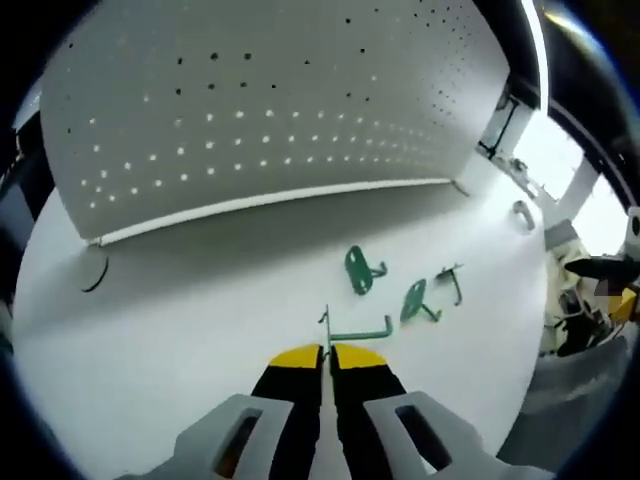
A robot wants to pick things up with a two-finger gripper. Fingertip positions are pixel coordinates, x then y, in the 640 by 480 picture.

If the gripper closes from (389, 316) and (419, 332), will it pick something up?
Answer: No

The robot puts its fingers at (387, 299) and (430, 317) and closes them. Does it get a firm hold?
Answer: Yes

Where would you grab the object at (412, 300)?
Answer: [[398, 291], [425, 306]]

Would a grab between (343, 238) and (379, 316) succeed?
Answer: Yes

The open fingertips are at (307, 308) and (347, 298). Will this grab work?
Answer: No

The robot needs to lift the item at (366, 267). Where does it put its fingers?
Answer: [[334, 279], [374, 270]]

